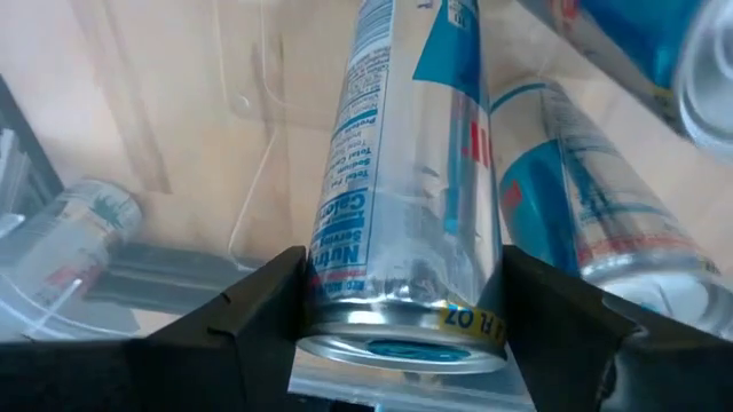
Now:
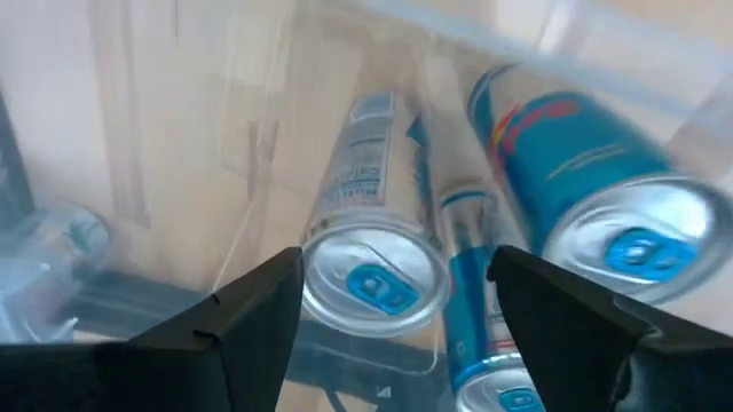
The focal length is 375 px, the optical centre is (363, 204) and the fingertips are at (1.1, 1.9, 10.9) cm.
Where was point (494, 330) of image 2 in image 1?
[583, 234]
